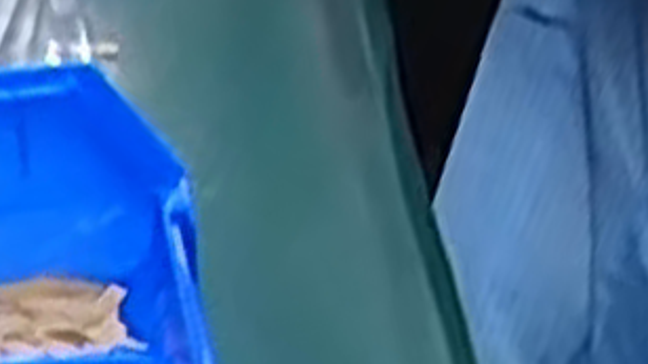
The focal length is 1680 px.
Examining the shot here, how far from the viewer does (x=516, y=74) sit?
2.568 feet

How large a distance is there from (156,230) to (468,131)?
0.361 metres

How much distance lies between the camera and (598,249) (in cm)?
73.6

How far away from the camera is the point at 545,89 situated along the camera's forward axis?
0.769 meters

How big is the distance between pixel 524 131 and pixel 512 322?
0.282ft

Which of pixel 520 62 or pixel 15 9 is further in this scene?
pixel 520 62

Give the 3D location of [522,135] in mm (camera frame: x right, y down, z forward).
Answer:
(87, -20, 761)

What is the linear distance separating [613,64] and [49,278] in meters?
0.347

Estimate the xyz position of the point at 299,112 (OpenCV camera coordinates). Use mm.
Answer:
(-8, -22, 532)

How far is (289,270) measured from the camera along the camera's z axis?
0.474 m

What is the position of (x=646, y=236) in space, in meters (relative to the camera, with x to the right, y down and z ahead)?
(0.134, 0.023, 0.723)

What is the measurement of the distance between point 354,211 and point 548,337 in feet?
0.973

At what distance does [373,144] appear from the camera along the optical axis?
19.75 inches

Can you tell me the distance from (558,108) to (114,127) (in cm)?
37.4

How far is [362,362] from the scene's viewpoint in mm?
431

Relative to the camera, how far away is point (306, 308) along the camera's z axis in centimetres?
45.4

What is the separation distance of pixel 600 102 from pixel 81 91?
370 mm

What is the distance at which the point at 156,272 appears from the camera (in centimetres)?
42.4

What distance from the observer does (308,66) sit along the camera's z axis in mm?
548
